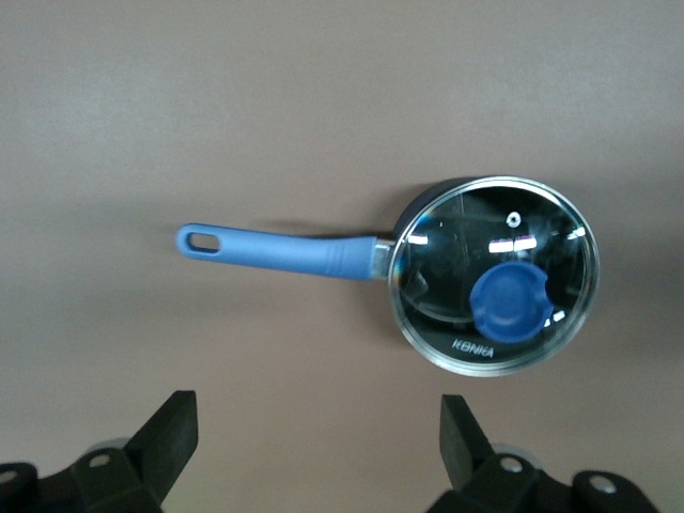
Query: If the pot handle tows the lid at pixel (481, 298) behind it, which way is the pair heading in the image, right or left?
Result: Left.
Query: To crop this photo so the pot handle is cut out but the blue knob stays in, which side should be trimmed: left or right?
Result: Left.
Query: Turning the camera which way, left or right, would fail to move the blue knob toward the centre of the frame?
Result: Left.
